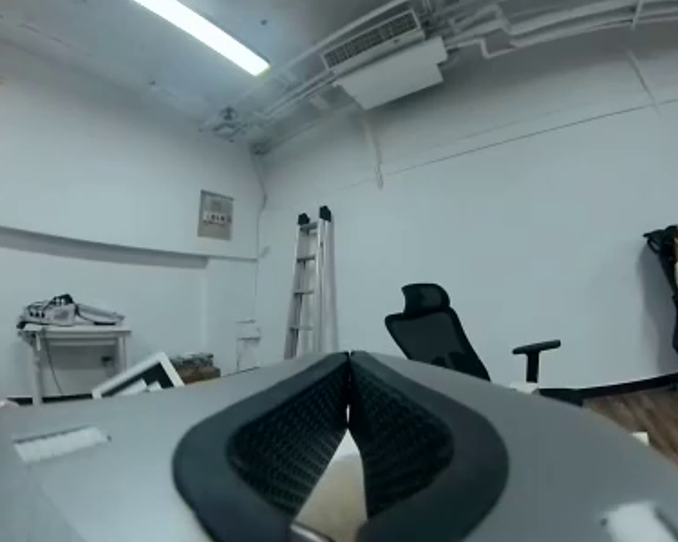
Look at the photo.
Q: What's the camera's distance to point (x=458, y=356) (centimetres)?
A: 127.2 centimetres
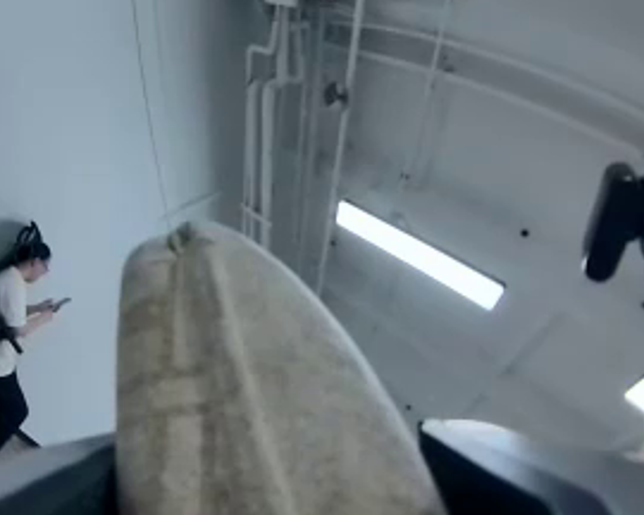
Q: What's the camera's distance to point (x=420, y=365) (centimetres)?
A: 378.7 centimetres
